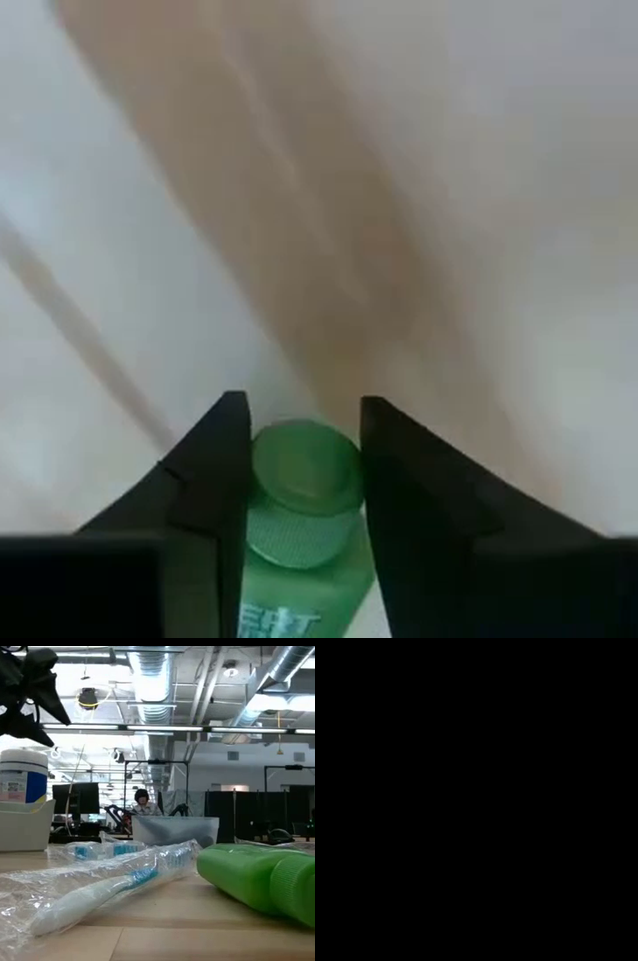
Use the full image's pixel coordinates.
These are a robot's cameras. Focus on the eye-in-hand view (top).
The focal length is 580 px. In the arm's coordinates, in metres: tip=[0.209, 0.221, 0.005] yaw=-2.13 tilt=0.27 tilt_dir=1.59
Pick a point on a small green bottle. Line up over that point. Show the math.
Small green bottle: at (301, 514)
Spot straight below the gripper: (308, 419)
Gap right in the picture ~ 0.002 m
Gap up in the picture ~ -0.001 m
Picture right, in the arm's axes = (cos(yaw), sin(yaw)) = (cos(-2.13), sin(-2.13)) = (-0.531, -0.848)
Picture up, in the arm's axes = (-sin(yaw), cos(yaw)) = (0.848, -0.531)
Move = gap right * picture right + gap up * picture up = 0.002 * (-0.531, -0.848) + (-0.001) * (0.848, -0.531) = (-0.002, -0.001) m
Goal = tip + move = (0.209, 0.221) + (-0.002, -0.001) = (0.207, 0.220) m
Distance to move = sqrt((-0.002)**2 + (-0.001)**2) = 0.002 m
Already lined up (within 0.02 m)? 0.002 < 0.02, so yes
